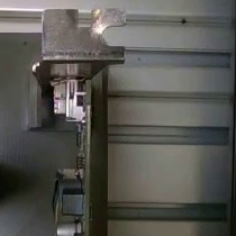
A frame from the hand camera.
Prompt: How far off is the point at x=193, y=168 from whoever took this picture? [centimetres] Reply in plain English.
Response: The camera is separated from the point at x=193, y=168 by 23.7 centimetres.

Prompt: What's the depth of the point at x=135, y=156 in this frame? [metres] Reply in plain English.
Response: The range from the camera to the point at x=135, y=156 is 0.232 metres.

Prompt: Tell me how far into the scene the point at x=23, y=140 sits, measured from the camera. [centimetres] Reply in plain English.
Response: Measured from the camera, the point at x=23, y=140 is 21.3 centimetres away.

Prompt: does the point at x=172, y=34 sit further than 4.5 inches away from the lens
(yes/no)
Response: Yes

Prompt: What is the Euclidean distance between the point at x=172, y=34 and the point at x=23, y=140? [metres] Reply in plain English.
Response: Between the point at x=172, y=34 and the point at x=23, y=140, the distance is 0.095 metres.

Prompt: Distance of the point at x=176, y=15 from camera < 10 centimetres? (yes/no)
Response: No

